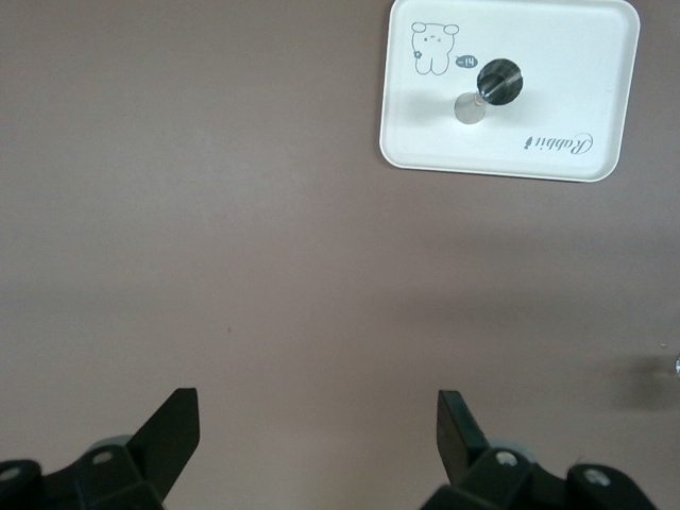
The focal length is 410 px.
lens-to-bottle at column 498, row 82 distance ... 41.7 centimetres
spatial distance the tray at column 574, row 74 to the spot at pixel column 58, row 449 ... 90.6 centimetres
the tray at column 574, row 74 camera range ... 52.2 centimetres
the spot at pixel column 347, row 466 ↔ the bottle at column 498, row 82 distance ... 54.6 centimetres
